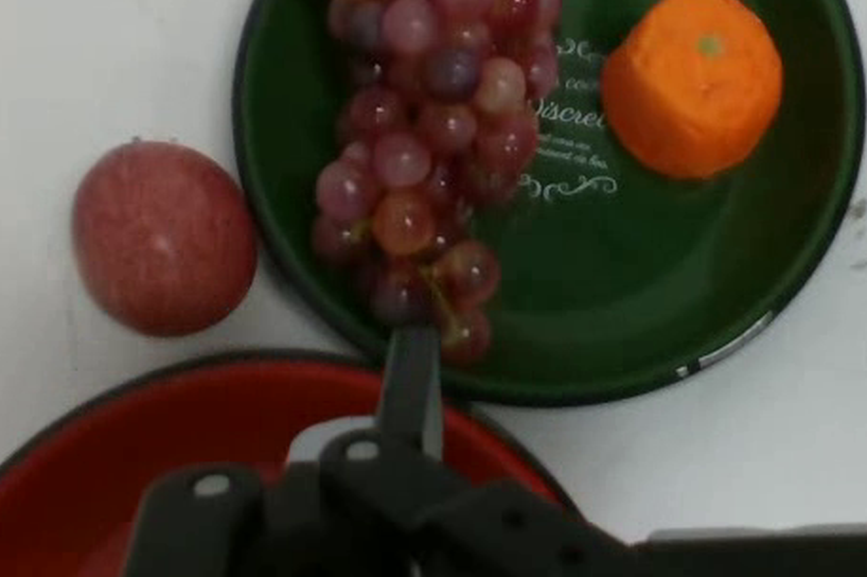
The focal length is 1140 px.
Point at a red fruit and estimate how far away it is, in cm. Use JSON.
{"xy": [167, 237], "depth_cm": 36.9}
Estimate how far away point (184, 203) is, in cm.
37.3
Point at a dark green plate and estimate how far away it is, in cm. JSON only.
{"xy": [691, 279], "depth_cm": 41.2}
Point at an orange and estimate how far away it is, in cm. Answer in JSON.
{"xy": [691, 80], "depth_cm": 38.5}
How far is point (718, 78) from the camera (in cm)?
38.5
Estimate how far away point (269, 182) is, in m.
0.40
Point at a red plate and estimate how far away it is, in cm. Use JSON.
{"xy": [69, 524], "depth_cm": 38.4}
